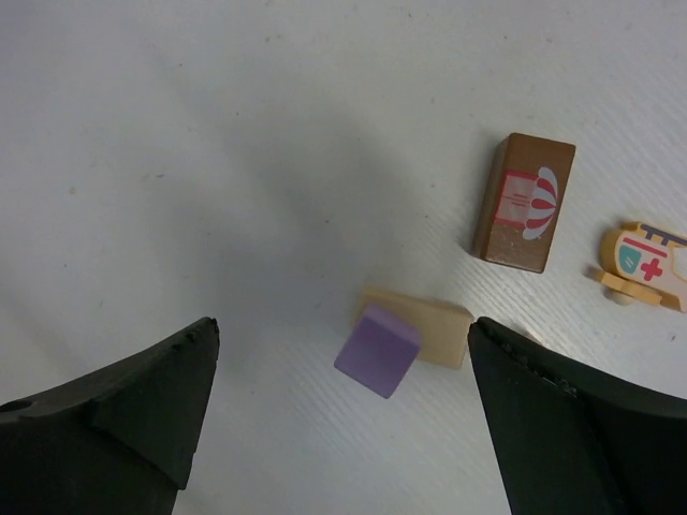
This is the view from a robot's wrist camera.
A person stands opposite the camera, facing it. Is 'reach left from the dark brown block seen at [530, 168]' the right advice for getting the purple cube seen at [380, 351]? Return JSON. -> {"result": "no"}
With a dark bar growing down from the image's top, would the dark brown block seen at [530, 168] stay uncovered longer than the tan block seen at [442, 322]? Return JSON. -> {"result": "no"}
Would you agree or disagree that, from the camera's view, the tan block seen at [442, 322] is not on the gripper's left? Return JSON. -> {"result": "agree"}
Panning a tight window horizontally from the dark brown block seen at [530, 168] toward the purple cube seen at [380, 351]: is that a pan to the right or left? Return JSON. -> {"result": "left"}
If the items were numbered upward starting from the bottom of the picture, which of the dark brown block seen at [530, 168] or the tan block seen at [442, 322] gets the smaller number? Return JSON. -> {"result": "the tan block"}
